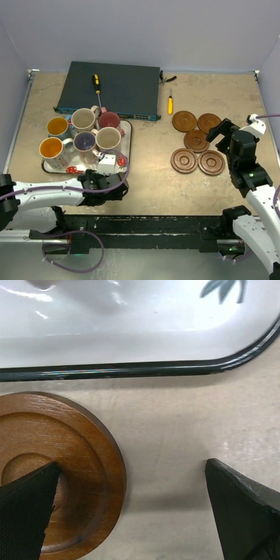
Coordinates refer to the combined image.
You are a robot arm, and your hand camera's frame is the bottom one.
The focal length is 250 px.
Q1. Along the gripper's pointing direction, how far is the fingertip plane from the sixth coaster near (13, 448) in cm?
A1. 0.6 cm

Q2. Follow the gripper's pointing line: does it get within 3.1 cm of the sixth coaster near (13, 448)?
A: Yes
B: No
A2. B

